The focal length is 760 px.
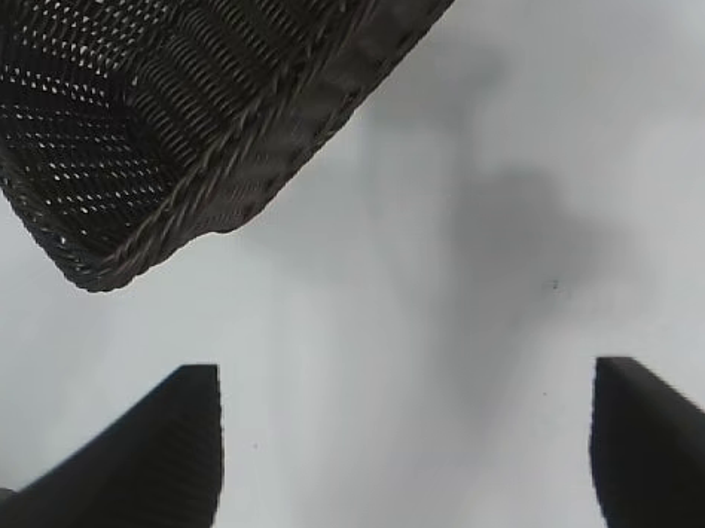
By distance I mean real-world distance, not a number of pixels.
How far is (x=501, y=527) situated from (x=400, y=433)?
5.4 cm

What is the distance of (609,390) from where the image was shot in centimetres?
11.1

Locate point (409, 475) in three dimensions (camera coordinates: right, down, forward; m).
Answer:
(0.024, 0.087, 0.321)

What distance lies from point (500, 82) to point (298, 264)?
12.2cm

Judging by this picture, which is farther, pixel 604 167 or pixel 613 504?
pixel 604 167

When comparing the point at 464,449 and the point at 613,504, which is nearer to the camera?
the point at 613,504

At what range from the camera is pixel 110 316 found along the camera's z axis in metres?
0.396

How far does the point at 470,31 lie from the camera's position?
12.68 inches

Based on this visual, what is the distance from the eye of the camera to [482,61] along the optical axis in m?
0.319

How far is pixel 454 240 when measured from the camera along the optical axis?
1.051 ft

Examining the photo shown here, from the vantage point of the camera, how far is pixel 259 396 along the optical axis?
355 mm

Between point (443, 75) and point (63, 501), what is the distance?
27.4 centimetres

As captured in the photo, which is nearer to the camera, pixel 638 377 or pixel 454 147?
pixel 638 377

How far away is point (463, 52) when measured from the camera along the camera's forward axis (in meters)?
0.323

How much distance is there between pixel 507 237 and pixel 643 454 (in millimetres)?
215

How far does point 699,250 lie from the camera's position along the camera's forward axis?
27.5cm

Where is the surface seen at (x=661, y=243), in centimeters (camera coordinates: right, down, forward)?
(11.5, -0.8, 28.1)

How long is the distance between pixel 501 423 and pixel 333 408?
0.246 ft

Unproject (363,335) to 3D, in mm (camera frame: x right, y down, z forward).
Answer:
(5, 31, 337)

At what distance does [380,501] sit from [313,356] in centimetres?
6.8

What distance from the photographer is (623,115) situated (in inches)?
11.43
